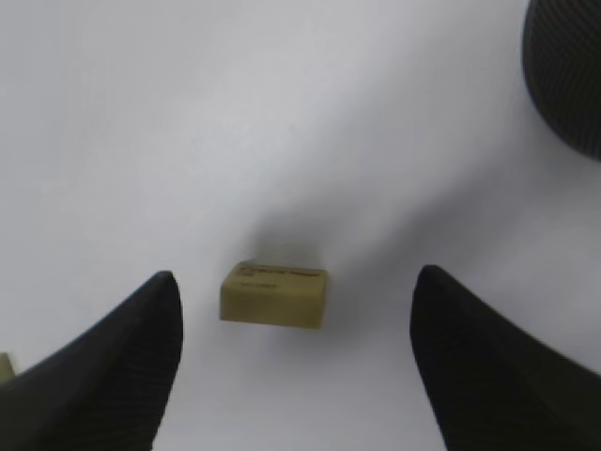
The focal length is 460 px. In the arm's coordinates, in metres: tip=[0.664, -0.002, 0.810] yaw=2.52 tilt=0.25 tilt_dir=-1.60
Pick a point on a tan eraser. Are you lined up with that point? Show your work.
Tan eraser: at (261, 295)
Going straight down, the gripper lands at: (309, 268)
Offset right in the image ≈ -0.014 m
Offset up in the image ≈ -0.006 m
Image right, in the arm's axes = (cos(yaw), sin(yaw)) = (cos(2.52), sin(2.52)) = (-0.813, 0.582)
Image up, in the arm's axes = (-sin(yaw), cos(yaw)) = (-0.582, -0.813)
Move = offset right × image right + offset up × image up = -0.014 × (-0.813, 0.582) + (-0.006) × (-0.582, -0.813) = (0.015, -0.003) m
New position = tip + move = (0.664, -0.002) + (0.015, -0.003) = (0.679, -0.005) m
Length of the move = √(0.015² + (-0.003)²) = 0.015 m
Lined up (within 0.02 m)? 0.015 < 0.02, so yes
